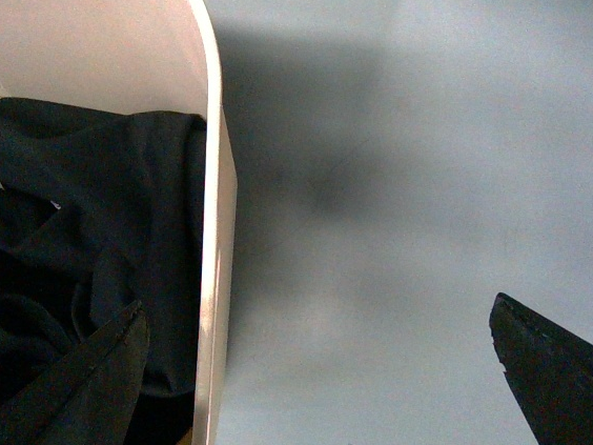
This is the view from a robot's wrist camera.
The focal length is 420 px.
Input: If the gripper moves 10 in in the direction it points, is it still short of the black printed garment at pixel (70, 206), or not?
Output: no
Input: Gripper needs to go left or right to reach the black printed garment at pixel (70, 206)? Tell me briefly.
Output: To center on the black printed garment at pixel (70, 206), the arm must translate left.
